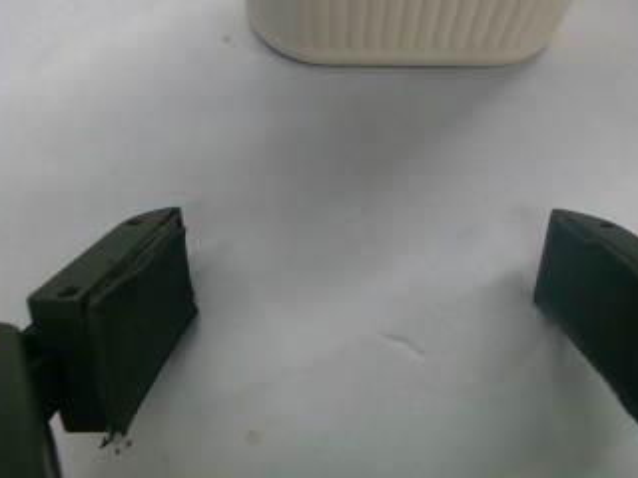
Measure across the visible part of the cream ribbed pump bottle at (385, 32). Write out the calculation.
Physical size ≈ 9.0 cm
Opposite edges: (256, 32), (555, 32)
Size in the image = 555 - 256 = 299 px
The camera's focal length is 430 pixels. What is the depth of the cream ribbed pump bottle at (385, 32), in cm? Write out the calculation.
Depth = focal length · physical size / size in the image = 430 · 9.0 / 299 = 12.9 cm
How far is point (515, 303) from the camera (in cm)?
10.2
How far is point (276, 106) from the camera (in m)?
0.125
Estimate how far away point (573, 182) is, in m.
0.117
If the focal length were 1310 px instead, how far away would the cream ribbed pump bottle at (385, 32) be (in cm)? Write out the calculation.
Depth = focal length · physical size / size in the image = 1310 · 9.0 / 299 = 39.4 cm
